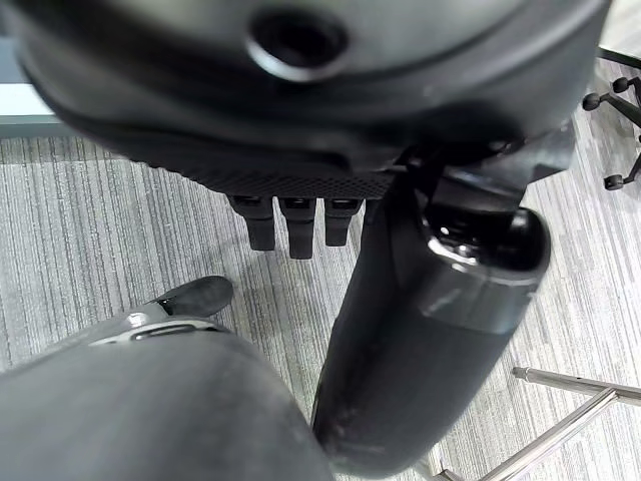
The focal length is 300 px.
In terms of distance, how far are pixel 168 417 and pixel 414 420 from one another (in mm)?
110

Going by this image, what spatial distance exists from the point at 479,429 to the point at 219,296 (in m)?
0.693

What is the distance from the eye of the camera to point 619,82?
107.6 centimetres

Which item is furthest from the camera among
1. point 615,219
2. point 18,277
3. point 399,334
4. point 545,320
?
point 615,219

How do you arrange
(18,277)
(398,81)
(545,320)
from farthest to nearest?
(545,320), (18,277), (398,81)

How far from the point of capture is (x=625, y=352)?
0.998 meters

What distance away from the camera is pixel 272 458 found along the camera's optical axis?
5.06 inches

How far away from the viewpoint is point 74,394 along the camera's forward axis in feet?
0.491

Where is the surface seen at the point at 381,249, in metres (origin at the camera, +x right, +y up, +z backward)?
(0.012, 0.001, -0.077)

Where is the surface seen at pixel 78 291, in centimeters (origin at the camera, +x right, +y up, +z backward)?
(-42.5, -6.5, -50.4)

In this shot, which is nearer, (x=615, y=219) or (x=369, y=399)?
(x=369, y=399)

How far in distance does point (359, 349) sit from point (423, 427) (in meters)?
0.026

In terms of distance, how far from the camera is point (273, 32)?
0.050m

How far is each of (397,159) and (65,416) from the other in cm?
17.6

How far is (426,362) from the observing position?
7.4cm

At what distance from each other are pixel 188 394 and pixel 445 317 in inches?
5.33

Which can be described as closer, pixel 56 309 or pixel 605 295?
pixel 56 309

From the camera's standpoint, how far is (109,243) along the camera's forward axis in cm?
52.8

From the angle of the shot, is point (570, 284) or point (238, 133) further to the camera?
point (570, 284)

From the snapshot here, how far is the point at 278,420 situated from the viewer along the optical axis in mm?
151

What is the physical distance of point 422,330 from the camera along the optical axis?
7.2cm

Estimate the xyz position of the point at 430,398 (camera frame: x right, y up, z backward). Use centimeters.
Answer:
(2.4, -3.7, -7.7)

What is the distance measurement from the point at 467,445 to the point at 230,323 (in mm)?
628
